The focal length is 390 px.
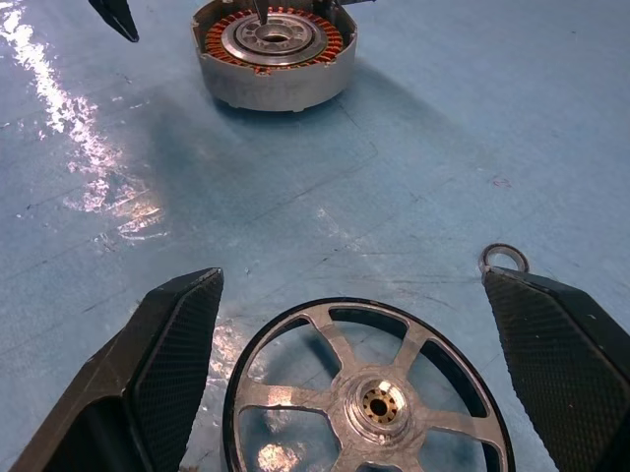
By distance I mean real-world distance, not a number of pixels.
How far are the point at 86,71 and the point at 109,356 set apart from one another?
25.4 centimetres

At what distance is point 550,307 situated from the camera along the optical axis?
7.7 cm

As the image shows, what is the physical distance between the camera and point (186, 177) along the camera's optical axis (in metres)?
0.198

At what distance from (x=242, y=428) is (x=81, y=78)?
239 millimetres

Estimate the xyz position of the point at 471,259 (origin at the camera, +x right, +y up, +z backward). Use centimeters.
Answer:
(7.3, -1.0, -17.7)

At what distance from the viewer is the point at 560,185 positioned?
0.211 m

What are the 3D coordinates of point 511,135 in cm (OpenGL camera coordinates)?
(12.2, 6.3, -23.5)

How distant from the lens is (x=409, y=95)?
0.250 metres

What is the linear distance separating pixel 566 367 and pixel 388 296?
92 millimetres

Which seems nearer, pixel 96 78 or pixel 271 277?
pixel 271 277

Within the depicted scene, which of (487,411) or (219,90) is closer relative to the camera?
(487,411)

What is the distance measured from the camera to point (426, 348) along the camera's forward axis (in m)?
0.134

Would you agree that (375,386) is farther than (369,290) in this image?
No

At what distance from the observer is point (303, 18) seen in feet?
0.804

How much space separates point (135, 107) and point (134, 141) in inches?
1.22

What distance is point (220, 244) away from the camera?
0.175m

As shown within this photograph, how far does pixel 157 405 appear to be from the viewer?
0.067 meters

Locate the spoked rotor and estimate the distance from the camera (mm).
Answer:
(369, 394), 118 mm

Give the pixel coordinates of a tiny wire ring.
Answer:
(504, 258)
